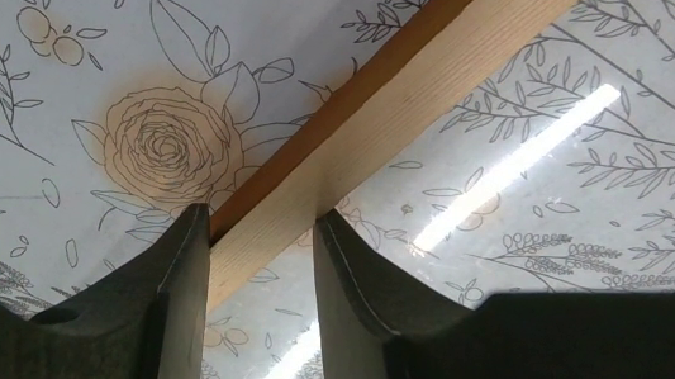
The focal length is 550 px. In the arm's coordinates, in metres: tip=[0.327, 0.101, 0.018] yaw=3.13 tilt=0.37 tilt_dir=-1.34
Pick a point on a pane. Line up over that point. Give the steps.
Pane: pixel (605, 176)
Where the gripper would land: (267, 209)
Gap right in the picture ≈ 0.089 m
Gap up in the picture ≈ 0.011 m
Picture right, in the arm's axes = (cos(yaw), sin(yaw)) = (cos(3.13), sin(3.13)) = (-1.000, 0.012)
Picture up, in the arm's axes = (-sin(yaw), cos(yaw)) = (-0.012, -1.000)
Move = gap right × picture right + gap up × picture up = 0.089 × (-1.000, 0.012) + 0.011 × (-0.012, -1.000) = (-0.089, -0.010) m
New position = tip + move = (0.327, 0.101) + (-0.089, -0.010) = (0.238, 0.091) m
Length of the move = √((-0.089)² + (-0.010)²) = 0.090 m
Lined up before moving (within 0.02 m)? 0.090 ≥ 0.02, so no
